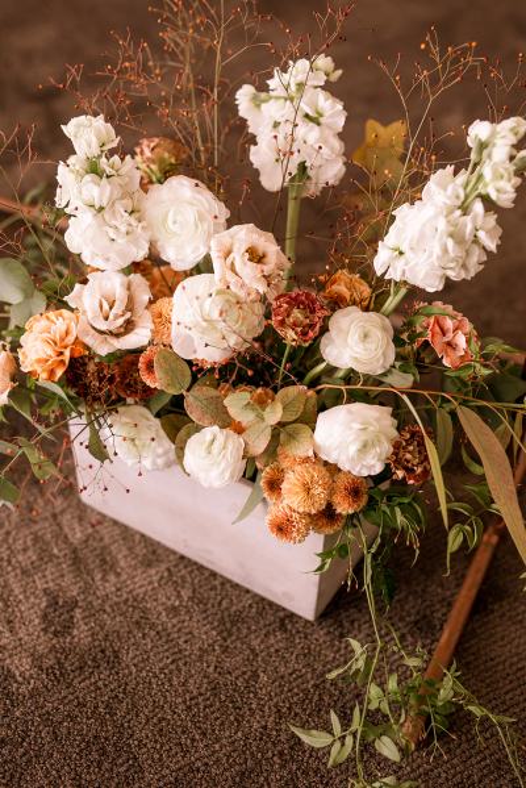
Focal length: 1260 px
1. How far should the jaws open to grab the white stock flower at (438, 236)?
0.079 m
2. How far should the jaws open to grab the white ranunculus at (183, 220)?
0.067 m
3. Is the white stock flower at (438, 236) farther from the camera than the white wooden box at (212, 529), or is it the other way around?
The white wooden box
